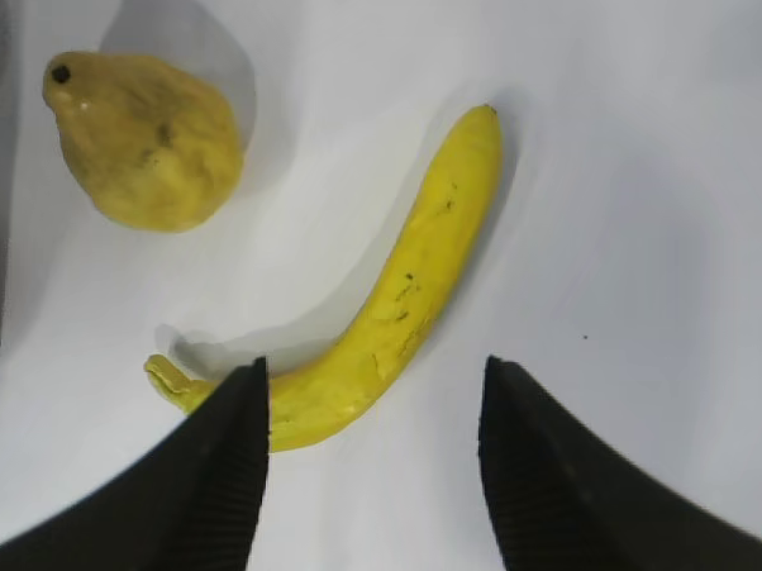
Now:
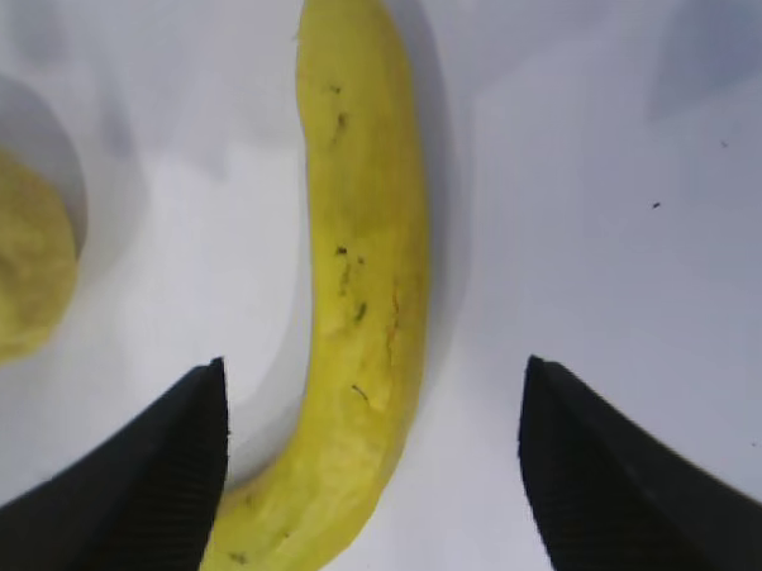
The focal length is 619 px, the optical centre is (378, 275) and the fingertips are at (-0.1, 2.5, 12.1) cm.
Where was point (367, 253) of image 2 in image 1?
[423, 285]
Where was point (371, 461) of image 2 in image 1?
[362, 402]
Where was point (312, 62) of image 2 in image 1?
[447, 163]
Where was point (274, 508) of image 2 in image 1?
[284, 402]
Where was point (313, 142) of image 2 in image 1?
[426, 208]
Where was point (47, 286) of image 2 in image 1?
[219, 198]
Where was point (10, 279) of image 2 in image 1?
[208, 188]
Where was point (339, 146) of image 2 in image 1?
[439, 218]
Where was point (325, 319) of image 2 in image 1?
[377, 309]
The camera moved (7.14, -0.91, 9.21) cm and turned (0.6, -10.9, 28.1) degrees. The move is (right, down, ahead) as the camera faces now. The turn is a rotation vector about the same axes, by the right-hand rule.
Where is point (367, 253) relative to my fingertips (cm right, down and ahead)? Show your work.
Same point in image 1: (423, 285)
Lens distortion: small
Corrected for the turn = (423, 285) rotated by (-0.6, 10.9, -28.1) degrees = (541, 240)
Disparity in x = 541 − 367 = 174 px
Pixels from centre = 541 − 378 = 163 px
Depth = (focal length × move right − pixels from centre × move ahead) ÷ disparity = (619 × 7.14 − 163 × 9.21) ÷ 174 = (4419.66 − 1501.23) ÷ 174 = 2918.43 ÷ 174 = 16.8 cm
Right of the camera = (x − centre x) × depth ÷ focal length = (367 − 378) × 16.8 ÷ 619 = -0.3 cm
Down from the camera = (y − centre y) × depth ÷ focal length = (253 − 275) × 16.8 ÷ 619 = -0.6 cm
From the fingertips = (right, down, depth) − fingertips = (-0.3, -0.6, 16.8) − (-0.1, 2.5, 12.1) = (-0.2, -3.1, 4.7) cm
Would the fingertips close on that exact spot? no
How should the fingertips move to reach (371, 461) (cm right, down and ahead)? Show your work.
Same point in image 1: (362, 402)
Lens distortion: small
Corrected for the turn = (362, 402) rotated by (-0.6, 10.9, -28.1) degrees = (541, 375)
Disparity in x = 541 − 371 = 170 px
Pixels from centre = 541 − 378 = 163 px
Depth = (focal length × move right − pixels from centre × move ahead) ÷ disparity = (619 × 7.14 − 163 × 9.21) ÷ 170 = (4419.66 − 1501.23) ÷ 170 = 2918.43 ÷ 170 = 17.2 cm
Right of the camera = (x − centre x) × depth ÷ focal length = (371 − 378) × 17.2 ÷ 619 = -0.2 cm
Down from the camera = (y − centre y) × depth ÷ focal length = (461 − 275) × 17.2 ÷ 619 = 5.2 cm
From the fingertips = (right, down, depth) − fingertips = (-0.2, 5.2, 17.2) − (-0.1, 2.5, 12.1) = (-0.1, 2.7, 5.1) cm
Would the fingertips close on that exact spot? no
